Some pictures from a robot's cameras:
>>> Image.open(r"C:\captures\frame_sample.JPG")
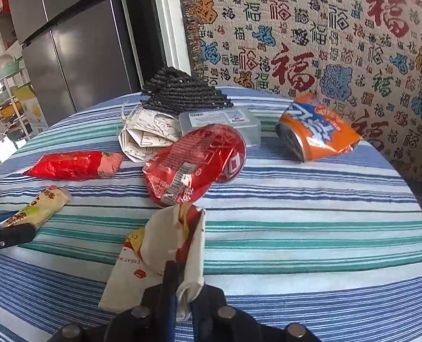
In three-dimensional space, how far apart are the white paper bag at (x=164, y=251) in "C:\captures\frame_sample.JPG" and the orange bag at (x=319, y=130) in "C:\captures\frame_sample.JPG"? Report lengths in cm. 18.9
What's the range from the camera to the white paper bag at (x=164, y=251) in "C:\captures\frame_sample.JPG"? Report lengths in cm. 12.6
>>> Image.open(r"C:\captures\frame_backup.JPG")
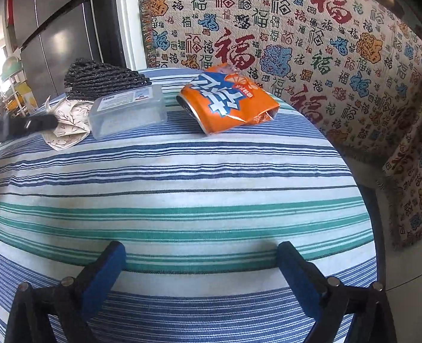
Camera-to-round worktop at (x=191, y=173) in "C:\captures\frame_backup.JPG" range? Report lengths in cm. 15.1
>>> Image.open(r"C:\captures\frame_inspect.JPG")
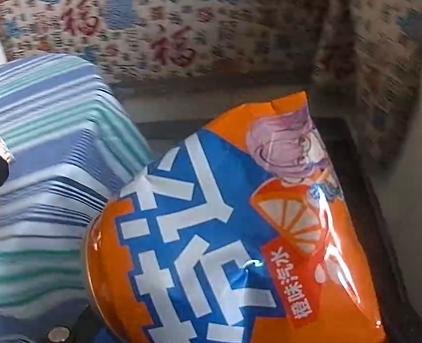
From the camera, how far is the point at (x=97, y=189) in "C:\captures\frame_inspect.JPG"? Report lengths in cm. 33.9
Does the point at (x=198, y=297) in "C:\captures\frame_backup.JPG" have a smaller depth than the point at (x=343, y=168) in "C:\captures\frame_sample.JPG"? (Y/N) Y.
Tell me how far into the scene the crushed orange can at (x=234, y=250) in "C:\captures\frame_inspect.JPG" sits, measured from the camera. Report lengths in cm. 7.6
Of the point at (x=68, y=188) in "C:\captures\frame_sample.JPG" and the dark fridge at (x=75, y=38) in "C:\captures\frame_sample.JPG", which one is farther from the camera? dark fridge at (x=75, y=38) in "C:\captures\frame_sample.JPG"
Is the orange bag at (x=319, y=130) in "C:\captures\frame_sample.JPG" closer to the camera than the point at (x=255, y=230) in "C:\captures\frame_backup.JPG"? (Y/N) N.
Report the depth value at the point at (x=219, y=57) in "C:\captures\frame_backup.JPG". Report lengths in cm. 47.1
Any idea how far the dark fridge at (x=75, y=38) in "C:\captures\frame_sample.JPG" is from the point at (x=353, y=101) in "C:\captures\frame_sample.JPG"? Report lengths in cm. 95.9
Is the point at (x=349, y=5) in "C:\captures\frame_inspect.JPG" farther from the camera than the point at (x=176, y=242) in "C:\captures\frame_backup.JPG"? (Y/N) Y.
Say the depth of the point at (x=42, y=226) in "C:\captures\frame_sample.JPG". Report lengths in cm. 17.8
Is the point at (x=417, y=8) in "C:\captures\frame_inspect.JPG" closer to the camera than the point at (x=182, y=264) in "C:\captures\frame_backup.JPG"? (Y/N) N.
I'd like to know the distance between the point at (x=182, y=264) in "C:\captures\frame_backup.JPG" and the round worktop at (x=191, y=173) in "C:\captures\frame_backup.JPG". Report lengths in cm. 7.4
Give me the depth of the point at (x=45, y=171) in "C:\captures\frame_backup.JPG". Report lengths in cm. 14.7
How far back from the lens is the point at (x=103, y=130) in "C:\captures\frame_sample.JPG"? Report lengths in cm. 33.4
